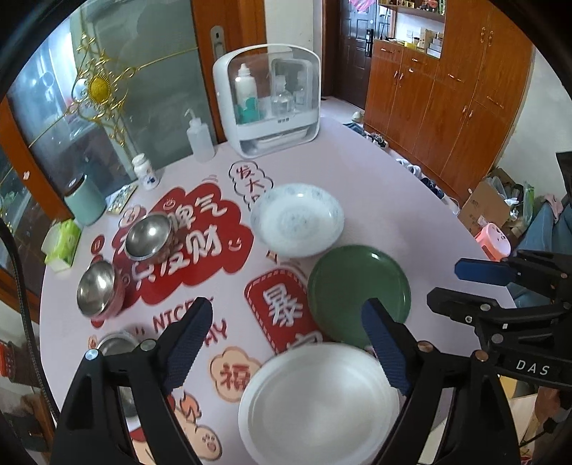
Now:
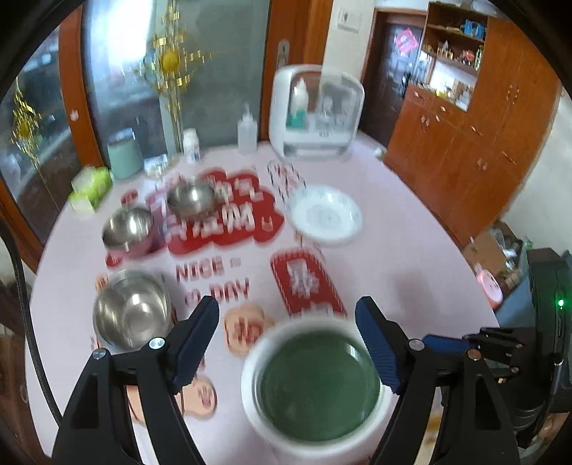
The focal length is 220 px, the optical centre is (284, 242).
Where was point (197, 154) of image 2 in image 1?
[153, 178]
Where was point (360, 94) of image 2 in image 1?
[316, 64]
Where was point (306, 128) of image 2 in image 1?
[262, 117]
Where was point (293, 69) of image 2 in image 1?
[231, 57]
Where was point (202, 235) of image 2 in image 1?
[170, 276]
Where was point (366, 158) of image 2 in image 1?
[338, 132]
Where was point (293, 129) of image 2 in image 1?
[246, 123]
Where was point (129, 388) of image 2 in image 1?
[144, 441]
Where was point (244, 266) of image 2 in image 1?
[218, 303]
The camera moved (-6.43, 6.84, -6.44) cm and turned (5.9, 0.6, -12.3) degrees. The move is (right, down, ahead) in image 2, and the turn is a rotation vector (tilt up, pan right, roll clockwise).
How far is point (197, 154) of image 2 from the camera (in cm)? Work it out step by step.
In image 1: (153, 178)
Lens distortion: too large to triangulate
Estimated depth ≈ 59.0 cm
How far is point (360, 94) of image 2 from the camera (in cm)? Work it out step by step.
In image 1: (316, 64)
Lens distortion: too large to triangulate
Estimated depth ≈ 52.0 cm
